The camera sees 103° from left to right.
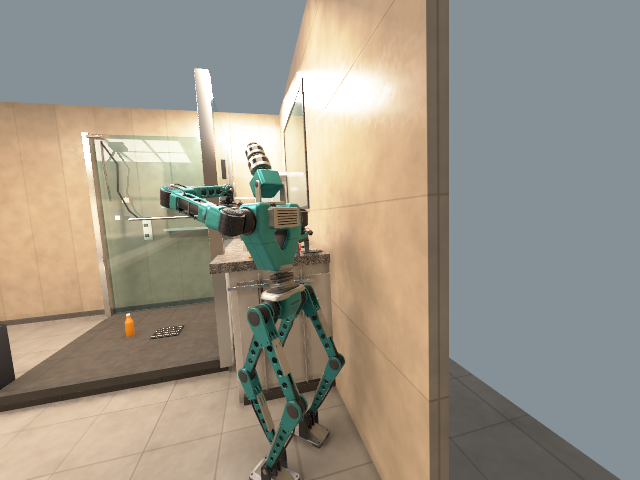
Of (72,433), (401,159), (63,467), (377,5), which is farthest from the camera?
(72,433)

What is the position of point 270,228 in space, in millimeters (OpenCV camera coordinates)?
(-206, -48, 1065)

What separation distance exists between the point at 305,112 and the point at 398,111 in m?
1.456

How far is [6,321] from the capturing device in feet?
10.267

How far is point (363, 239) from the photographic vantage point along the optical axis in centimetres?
112.8

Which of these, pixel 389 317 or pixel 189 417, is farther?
pixel 189 417

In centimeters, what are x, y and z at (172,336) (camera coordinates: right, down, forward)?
(-143.1, 93.6, 248.9)

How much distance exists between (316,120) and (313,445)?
6.264ft

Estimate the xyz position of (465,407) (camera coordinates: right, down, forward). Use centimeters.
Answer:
(85.2, 98.1, 150.3)

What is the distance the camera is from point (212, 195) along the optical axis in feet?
3.986

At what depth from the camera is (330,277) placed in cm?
168.6

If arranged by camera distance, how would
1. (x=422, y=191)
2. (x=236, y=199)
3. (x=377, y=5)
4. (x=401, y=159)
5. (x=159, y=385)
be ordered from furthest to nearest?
(x=236, y=199), (x=159, y=385), (x=377, y=5), (x=401, y=159), (x=422, y=191)

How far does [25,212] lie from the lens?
10.217 ft

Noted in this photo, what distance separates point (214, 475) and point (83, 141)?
3.555 metres

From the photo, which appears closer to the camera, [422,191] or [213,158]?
[422,191]

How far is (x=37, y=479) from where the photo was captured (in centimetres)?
119.4

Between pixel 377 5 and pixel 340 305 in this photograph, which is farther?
pixel 340 305

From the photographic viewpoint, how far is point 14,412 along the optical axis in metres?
1.639

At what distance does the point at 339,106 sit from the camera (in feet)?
4.274

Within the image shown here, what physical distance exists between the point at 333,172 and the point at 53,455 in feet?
6.832

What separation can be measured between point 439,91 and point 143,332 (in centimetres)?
316.0

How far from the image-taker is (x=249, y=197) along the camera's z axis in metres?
3.457

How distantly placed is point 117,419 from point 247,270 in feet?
3.891
